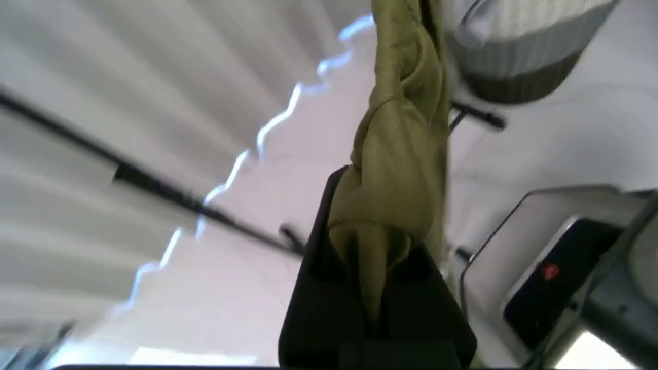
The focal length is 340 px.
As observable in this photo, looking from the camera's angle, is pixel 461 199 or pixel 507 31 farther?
pixel 461 199

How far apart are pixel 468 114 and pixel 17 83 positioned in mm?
1272

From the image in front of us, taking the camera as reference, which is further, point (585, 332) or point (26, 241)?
point (26, 241)

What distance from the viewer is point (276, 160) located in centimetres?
137.5

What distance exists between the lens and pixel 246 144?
1382 millimetres

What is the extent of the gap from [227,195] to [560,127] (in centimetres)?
120.8

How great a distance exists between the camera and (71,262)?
117.5cm

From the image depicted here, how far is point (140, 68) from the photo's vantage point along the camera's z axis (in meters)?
0.979

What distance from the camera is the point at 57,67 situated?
0.854 metres

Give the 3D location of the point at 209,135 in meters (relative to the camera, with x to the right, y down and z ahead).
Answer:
(-0.444, -0.196, 1.265)

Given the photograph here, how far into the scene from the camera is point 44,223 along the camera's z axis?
1.032m

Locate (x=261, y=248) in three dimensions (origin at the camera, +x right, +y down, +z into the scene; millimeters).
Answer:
(-241, 229, 1246)

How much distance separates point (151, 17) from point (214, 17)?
0.186 m

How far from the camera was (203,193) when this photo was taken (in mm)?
1399

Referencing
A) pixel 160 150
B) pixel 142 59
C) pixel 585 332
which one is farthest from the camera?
pixel 160 150

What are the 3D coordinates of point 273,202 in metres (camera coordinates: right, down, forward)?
(-0.203, 0.063, 1.296)

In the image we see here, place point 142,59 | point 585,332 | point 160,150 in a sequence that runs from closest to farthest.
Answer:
1. point 585,332
2. point 142,59
3. point 160,150

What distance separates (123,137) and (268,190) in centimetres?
52.8

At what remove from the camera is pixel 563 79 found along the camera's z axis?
3.313ft

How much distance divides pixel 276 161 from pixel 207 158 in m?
0.269

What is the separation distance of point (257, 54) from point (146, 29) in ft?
1.259

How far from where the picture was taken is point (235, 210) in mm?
1358

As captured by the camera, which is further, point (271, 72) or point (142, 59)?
point (271, 72)
